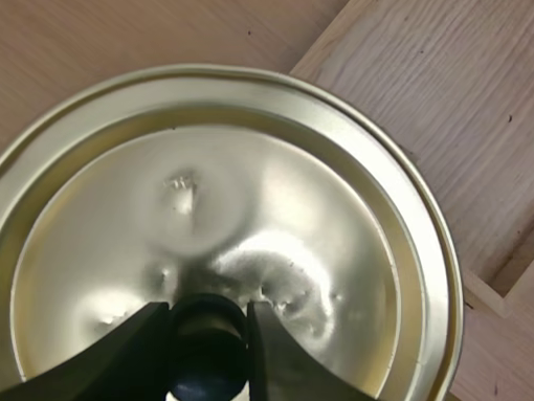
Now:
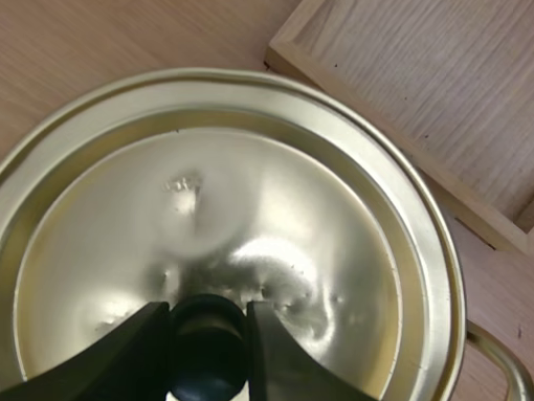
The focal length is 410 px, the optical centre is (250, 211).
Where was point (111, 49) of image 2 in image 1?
hidden
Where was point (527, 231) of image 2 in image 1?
[503, 295]
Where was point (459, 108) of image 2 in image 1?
[439, 173]
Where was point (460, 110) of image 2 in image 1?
[440, 175]
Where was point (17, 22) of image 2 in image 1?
[0, 74]
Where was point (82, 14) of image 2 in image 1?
[69, 69]
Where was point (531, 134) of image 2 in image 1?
[505, 200]
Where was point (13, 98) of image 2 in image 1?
out of view
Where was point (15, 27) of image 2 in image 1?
out of view
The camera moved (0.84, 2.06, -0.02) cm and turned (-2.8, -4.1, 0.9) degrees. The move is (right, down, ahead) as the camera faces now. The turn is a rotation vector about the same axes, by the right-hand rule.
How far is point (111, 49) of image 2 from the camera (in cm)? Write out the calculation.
Match in image 1: hidden, so can't triangulate
Depth ≈ 21.0 cm
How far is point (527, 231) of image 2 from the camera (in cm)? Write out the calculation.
Match in image 1: (503, 295)
Lens distortion: small
Without the rotation = (503, 295) rotated by (2.8, 4.1, -0.9) degrees = (544, 274)
Shift in y = 274 - 231 = 43 px
Pixels from centre = 274 - 211 = 63 px
Depth = (focal length × move down - pixels from centre × move ahead) / shift = (410 × 2.06 - 63 × (-0.02)) / 43 = (844.6 - (-1.26)) / 43 = 845.86 / 43 = 19.7 cm
